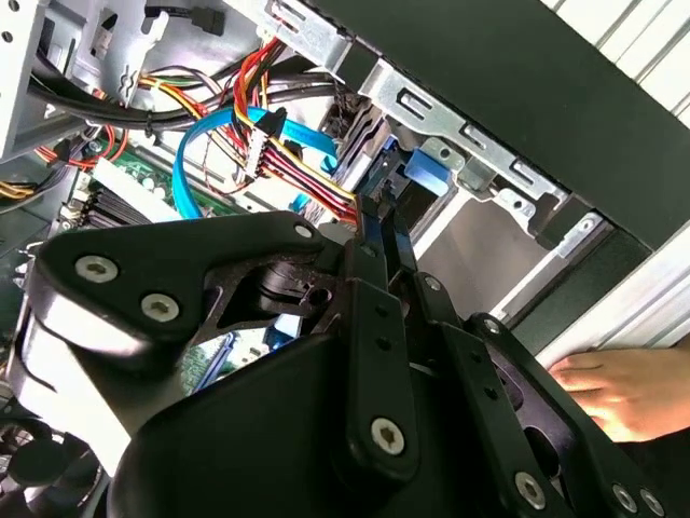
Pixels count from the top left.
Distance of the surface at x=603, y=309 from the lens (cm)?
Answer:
~38.1 cm
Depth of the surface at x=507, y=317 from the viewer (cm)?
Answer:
~17.8 cm
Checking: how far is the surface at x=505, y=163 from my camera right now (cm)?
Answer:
~14.7 cm
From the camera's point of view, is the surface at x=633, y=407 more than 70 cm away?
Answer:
No
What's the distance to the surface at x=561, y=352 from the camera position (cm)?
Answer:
~40.5 cm
